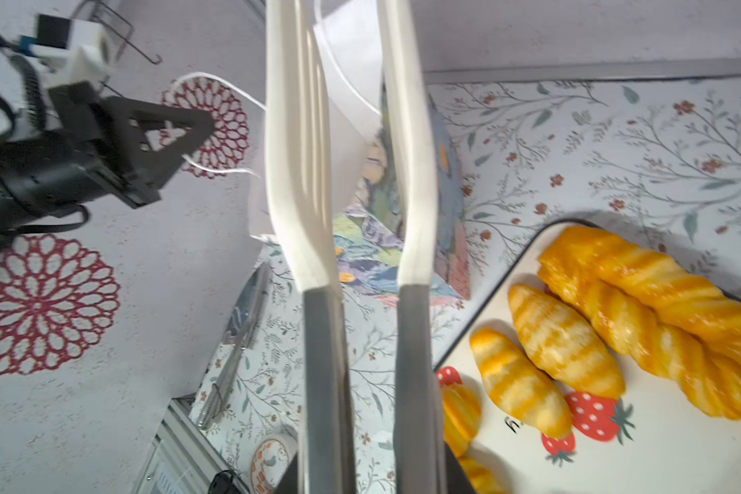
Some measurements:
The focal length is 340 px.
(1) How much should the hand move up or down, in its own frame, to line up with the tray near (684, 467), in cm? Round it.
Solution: down: 20
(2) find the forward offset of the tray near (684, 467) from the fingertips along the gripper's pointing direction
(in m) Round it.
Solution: 0.14
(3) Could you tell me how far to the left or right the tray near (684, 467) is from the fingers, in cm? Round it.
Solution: right: 28
